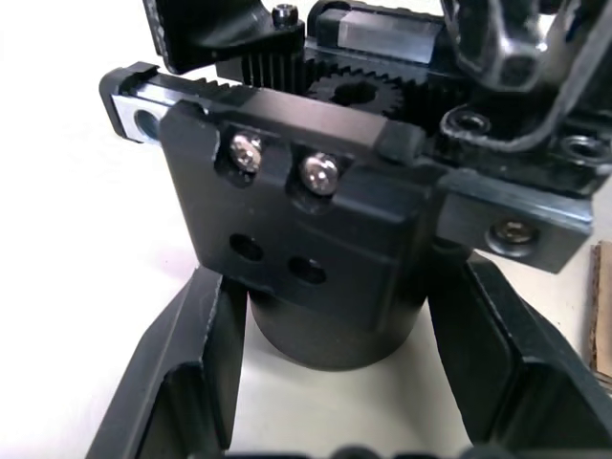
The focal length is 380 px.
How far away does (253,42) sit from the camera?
6.9cm

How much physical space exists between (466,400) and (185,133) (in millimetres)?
66

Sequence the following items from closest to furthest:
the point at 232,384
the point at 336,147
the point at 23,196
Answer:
the point at 336,147 < the point at 232,384 < the point at 23,196

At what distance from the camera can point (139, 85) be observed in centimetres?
6.6

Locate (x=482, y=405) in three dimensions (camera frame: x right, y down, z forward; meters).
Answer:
(0.030, 0.031, 0.064)

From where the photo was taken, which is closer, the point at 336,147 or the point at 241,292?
the point at 336,147

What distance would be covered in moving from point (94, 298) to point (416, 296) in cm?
8.6

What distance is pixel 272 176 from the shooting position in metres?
0.050

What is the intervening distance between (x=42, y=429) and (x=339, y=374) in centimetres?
6.7

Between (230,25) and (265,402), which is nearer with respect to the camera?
(230,25)

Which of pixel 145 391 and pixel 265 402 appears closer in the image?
pixel 145 391

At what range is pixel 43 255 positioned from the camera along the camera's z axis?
0.112 m

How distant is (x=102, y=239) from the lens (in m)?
0.117

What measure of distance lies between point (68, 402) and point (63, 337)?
0.018 m

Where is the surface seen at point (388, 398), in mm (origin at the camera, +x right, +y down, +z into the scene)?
(19, 41, 89)

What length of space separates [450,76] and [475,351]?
4.9 centimetres

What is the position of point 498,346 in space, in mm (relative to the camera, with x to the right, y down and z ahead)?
(31, 20, 60)

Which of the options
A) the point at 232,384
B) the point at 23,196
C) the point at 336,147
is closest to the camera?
the point at 336,147

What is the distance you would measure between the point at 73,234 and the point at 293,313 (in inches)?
3.40

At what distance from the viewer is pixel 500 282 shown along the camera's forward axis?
0.068m

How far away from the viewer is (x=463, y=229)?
0.054 m

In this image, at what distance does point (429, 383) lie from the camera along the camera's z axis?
9.1 cm

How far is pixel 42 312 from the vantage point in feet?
0.328
